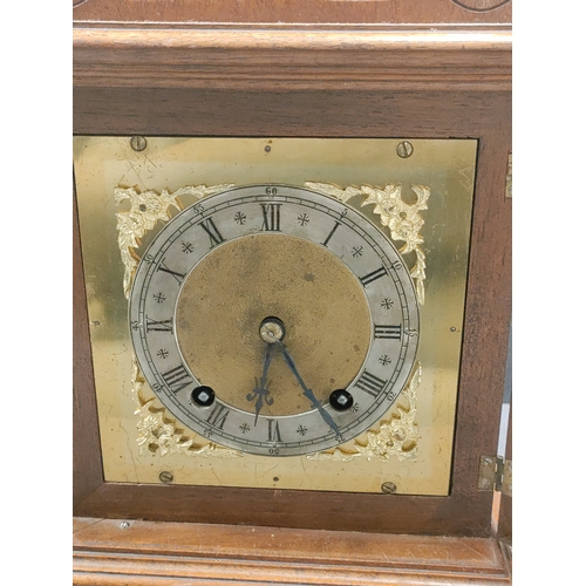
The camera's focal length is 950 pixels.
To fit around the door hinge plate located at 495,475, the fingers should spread 0.7 inches.
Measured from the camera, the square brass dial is 15.5 inches away.
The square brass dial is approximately 6.4 inches in width.
